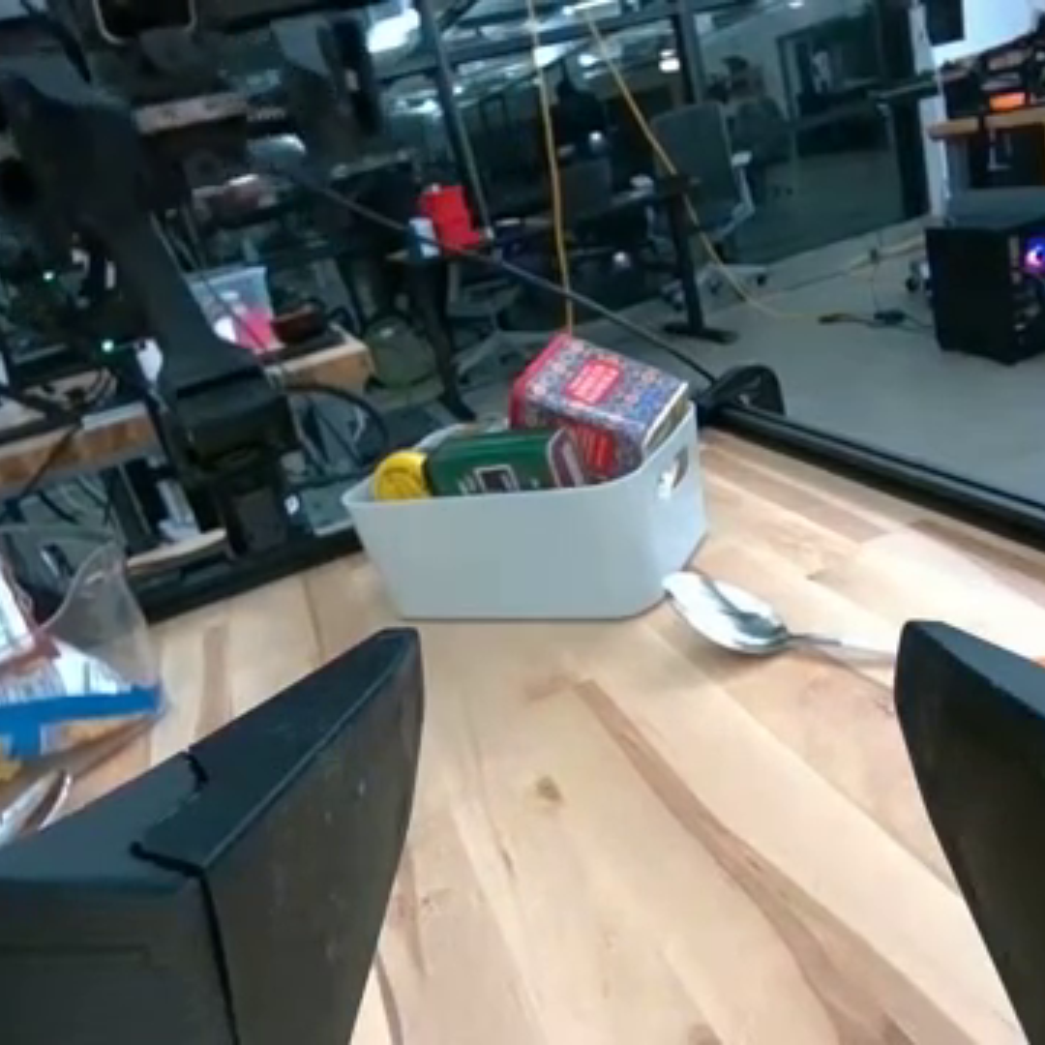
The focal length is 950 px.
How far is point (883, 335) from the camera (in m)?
4.325
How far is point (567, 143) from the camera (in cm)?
460.1
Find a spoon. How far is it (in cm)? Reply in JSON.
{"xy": [727, 613], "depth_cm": 47.2}
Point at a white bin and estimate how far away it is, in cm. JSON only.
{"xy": [552, 552], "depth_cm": 51.7}
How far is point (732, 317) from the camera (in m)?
5.205
